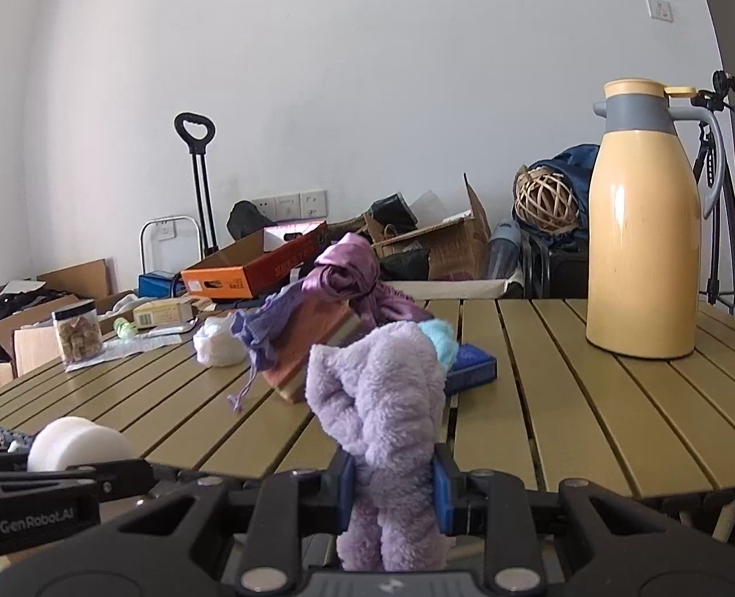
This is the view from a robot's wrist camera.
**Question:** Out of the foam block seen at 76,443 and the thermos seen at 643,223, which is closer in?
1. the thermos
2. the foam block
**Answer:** 2. the foam block

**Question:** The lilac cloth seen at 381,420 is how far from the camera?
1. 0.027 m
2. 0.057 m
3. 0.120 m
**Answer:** 3. 0.120 m

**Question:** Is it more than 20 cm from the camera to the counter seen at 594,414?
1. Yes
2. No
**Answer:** 1. Yes

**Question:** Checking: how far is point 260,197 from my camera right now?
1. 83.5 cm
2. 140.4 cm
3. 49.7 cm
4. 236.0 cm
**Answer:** 2. 140.4 cm

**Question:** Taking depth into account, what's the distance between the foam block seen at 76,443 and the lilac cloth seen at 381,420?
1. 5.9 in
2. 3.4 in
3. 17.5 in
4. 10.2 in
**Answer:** 1. 5.9 in

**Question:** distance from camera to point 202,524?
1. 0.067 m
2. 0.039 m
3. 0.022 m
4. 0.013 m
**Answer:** 1. 0.067 m

